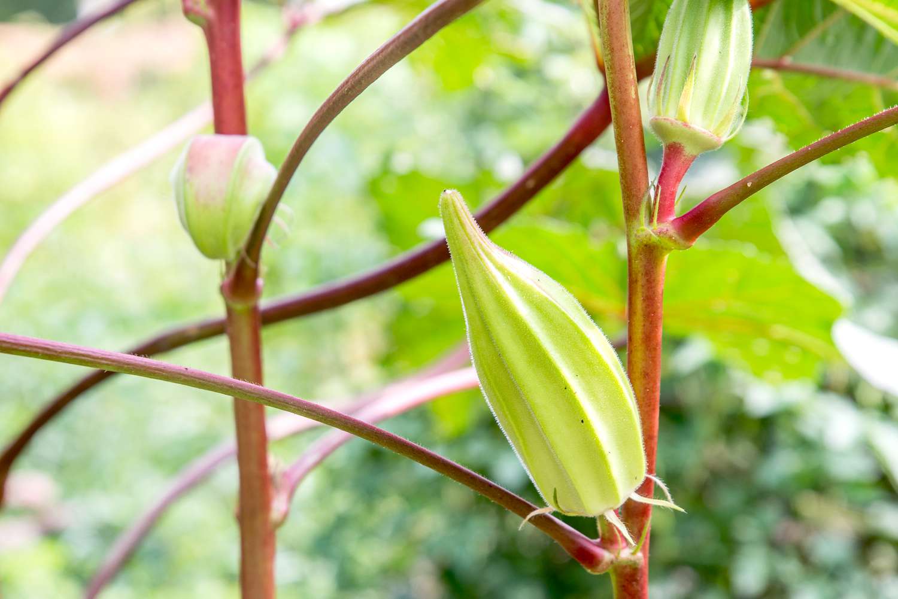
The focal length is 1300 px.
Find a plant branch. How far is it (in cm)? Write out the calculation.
Pixel: (368, 416)
Opposite edges: (273, 498), (470, 367)
Size in the image = sqrt((470 - 273)^2 + (498 - 367)^2) = 237 px
Actual size: about 7.4 cm
Distance from the camera = focal length * actual size / size in the image = 1300 * 7.4 / 237 = 40.6 cm
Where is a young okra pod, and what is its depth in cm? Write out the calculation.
Pixel: (545, 376)
Opposite edges: (448, 190), (628, 538)
Size in the image = sqrt((628 - 448)^2 + (538 - 190)^2) = 392 px
Actual size: about 8.6 cm
Distance from the camera = focal length * actual size / size in the image = 1300 * 8.6 / 392 = 28.5 cm
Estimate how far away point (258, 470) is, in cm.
34.4
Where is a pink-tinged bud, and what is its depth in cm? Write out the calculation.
Pixel: (221, 191)
Opposite edges: (212, 258), (229, 136)
Size in the image = sqrt((229 - 212)^2 + (258 - 136)^2) = 123 px
Actual size: about 3.0 cm
Distance from the camera = focal length * actual size / size in the image = 1300 * 3.0 / 123 = 31.7 cm
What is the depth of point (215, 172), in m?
0.315
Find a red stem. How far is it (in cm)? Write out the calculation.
Pixel: (671, 179)
Opposite edges: (662, 222), (679, 143)
Size in the image = sqrt((679 - 662)^2 + (222 - 143)^2) = 81 px
Actual size: about 1.8 cm
Distance from the camera = focal length * actual size / size in the image = 1300 * 1.8 / 81 = 28.9 cm
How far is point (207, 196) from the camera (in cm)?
31.5
